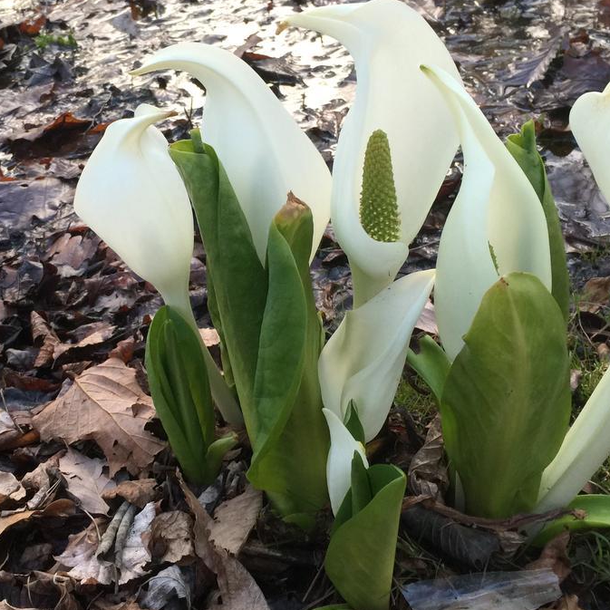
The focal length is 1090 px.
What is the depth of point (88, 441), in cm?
66.2
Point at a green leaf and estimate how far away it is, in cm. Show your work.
Pixel: (266, 333)
Endpoints: (194, 130), (311, 522)
Apparent span = sqrt((311 - 194)**2 + (522 - 130)**2) = 409 px
Actual span ~ 17.7 cm
Distance = focal length * actual span / apparent span = 1090 * 17.7 / 409 = 47.2 cm
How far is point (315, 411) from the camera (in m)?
0.50
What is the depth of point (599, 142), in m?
0.47
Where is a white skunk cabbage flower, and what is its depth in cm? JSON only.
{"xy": [386, 133], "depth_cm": 46.8}
